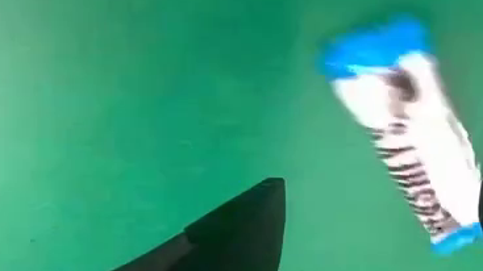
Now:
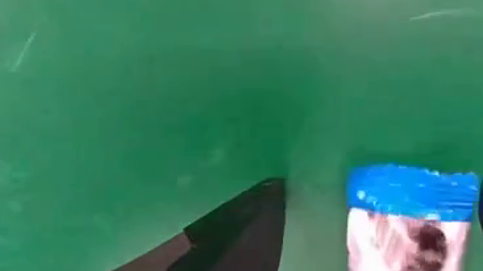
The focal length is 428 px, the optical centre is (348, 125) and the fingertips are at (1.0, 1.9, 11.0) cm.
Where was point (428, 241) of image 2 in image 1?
[402, 82]
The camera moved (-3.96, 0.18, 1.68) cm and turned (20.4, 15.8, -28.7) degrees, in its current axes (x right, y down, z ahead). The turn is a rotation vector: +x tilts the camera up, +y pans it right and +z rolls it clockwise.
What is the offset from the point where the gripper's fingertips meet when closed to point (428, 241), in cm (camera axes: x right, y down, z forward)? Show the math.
Match in image 1: (402, 82)
Lens distortion: small
With the camera's turn undone = (402, 82) rotated by (-20.4, -15.8, 28.7) degrees = (262, 234)
Disparity in x = 262 - 428 = -166 px
Pixels from centre = 262 - 348 = -86 px
Depth = (focal length · move right - pixels from centre · move ahead) / disparity = (428 · (-3.96) - (-86) · 1.68) / (-166) = (-1694.88 - (-144.48)) / (-166) = -1550.4 / (-166) = 9.3 cm
Right of the camera = (x - centre x) · depth / focal length = (428 - 348) · 9.3 / 428 = 1.7 cm
Down from the camera = (y - centre y) · depth / focal length = (241 - 125) · 9.3 / 428 = 2.5 cm
From the fingertips = (right, down, depth) - fingertips = (1.7, 2.5, 9.3) - (1.0, 1.9, 11.0) = (0.7, 0.6, -1.7) cm
Would the fingertips close on that exact spot? yes
